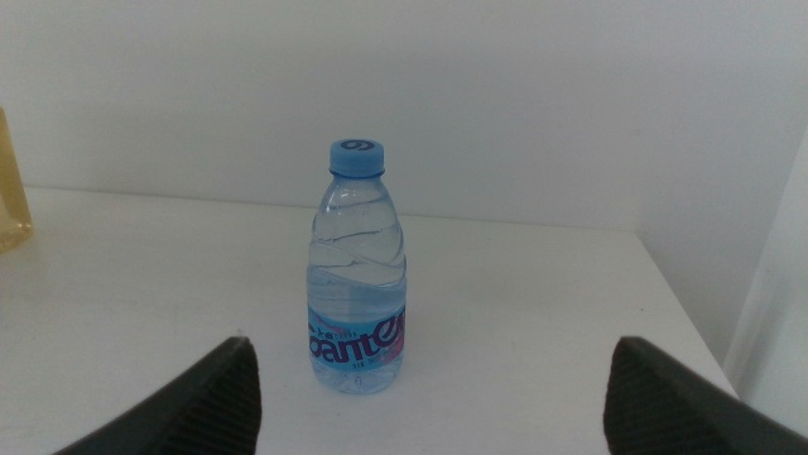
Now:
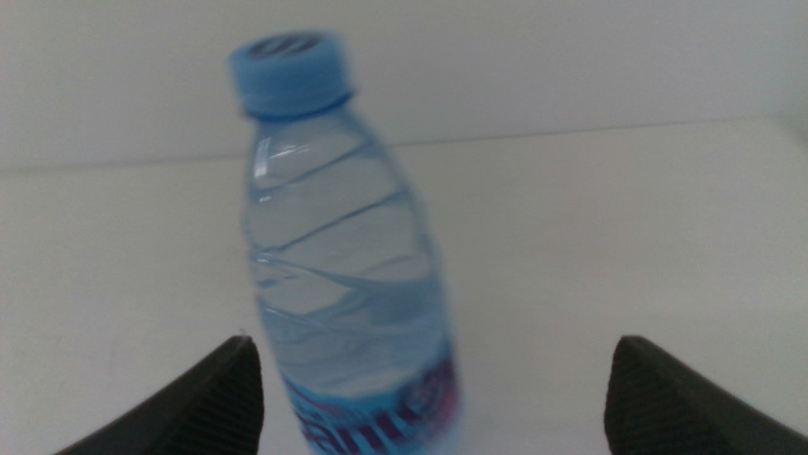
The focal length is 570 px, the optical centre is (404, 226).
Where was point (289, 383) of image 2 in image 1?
[313, 312]
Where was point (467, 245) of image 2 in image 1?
[419, 280]
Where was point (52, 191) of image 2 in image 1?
[110, 202]
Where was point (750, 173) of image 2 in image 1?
[610, 264]
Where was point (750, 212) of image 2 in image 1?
[602, 287]
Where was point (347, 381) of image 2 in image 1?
[351, 314]
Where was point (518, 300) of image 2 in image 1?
[447, 314]
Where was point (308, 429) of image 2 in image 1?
[320, 345]
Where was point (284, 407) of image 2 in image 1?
[294, 351]
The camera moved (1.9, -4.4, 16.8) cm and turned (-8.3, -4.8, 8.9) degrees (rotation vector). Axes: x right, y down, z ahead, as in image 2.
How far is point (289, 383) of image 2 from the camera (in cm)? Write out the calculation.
Match in image 1: (313, 312)
Lens distortion: small
With the camera's turn undone = (313, 312) rotated by (8.3, 4.8, -8.9) degrees = (370, 238)
Shift in y = 238 − 383 = -145 px
Pixels from centre = 238 − 226 = 12 px
Depth = (focal length × move down − pixels from centre × move ahead) / shift = (570 × (-4.4) − 12 × 16.8) / (-145) = (-2508 − 201.6) / (-145) = -2709.6 / (-145) = 18.7 cm
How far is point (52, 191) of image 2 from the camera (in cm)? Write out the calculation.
Match in image 1: (110, 202)
Lens distortion: small
With the camera's turn undone = (110, 202) rotated by (8.3, 4.8, -8.9) degrees = (159, 162)
Shift in x = 159 − 52 = 107 px
Pixels from centre = 159 − 404 = -245 px
Depth = (focal length × move right − pixels from centre × move ahead) / shift = (570 × 1.9 − (-245) × 16.8) / 107 = (1083 − (-4116)) / 107 = 5199 / 107 = 48.6 cm
